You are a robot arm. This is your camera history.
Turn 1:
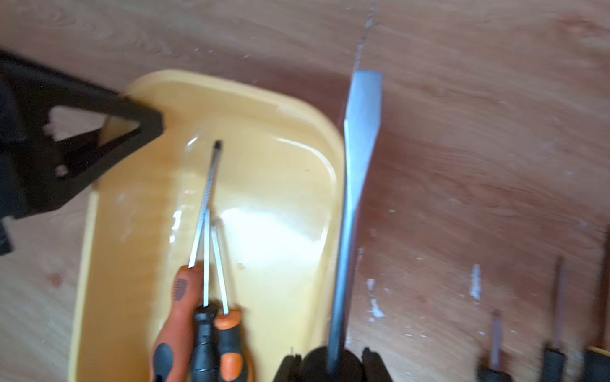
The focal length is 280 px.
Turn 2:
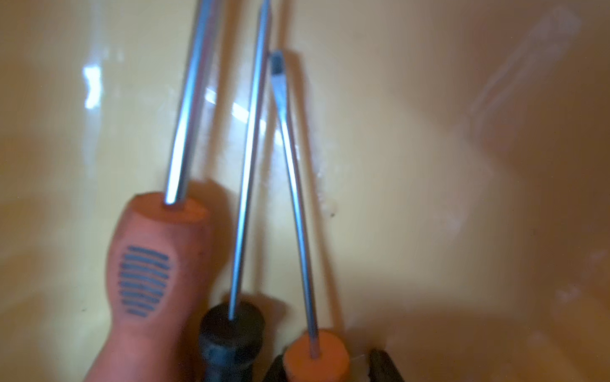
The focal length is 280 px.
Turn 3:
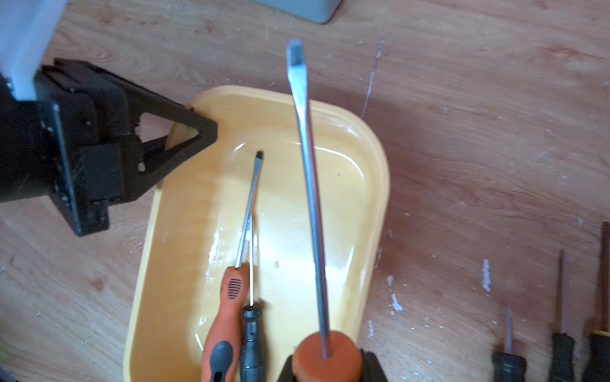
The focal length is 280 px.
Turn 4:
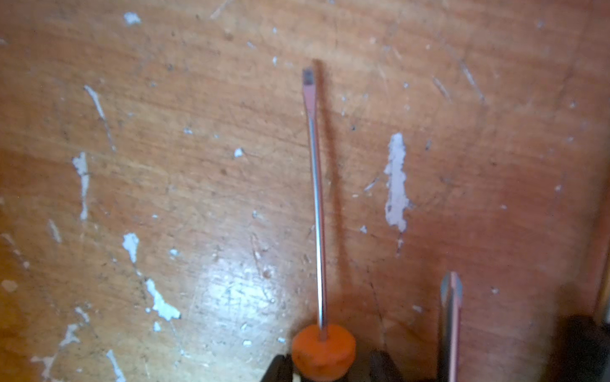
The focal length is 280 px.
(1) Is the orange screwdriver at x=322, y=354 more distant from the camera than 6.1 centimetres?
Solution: yes
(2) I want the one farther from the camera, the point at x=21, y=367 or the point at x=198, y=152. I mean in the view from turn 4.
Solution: the point at x=21, y=367
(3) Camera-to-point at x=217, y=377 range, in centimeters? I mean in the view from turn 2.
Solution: about 7.8 centimetres
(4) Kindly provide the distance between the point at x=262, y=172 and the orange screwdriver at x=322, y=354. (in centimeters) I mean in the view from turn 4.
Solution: about 5.4 centimetres
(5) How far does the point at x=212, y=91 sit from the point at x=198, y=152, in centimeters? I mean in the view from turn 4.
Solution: about 1.8 centimetres
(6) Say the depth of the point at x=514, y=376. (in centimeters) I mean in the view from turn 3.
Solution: about 20.3 centimetres
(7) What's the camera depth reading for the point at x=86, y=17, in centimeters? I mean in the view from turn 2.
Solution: about 6.8 centimetres
